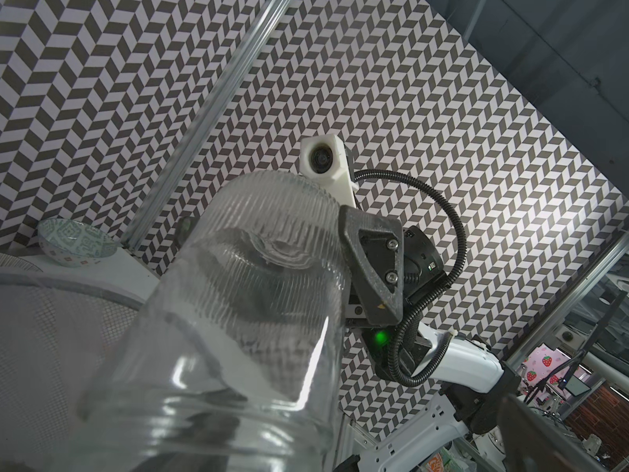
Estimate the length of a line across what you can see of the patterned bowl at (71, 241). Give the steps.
True size: about 9.2 cm
Edges: (70, 266), (80, 222)
Size in pixels = sqrt((80 - 70)^2 + (266 - 222)^2) = 45 px
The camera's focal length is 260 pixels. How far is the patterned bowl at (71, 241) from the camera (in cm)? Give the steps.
Distance from the camera = focal length * true size / size in pixels = 260 * 9.2 / 45 = 53.2 cm
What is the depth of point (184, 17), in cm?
49.1
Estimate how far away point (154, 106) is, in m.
0.553
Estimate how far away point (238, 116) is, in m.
0.691
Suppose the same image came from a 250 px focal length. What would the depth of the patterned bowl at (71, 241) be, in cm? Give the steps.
Distance from the camera = focal length * true size / size in pixels = 250 * 9.2 / 45 = 51.1 cm
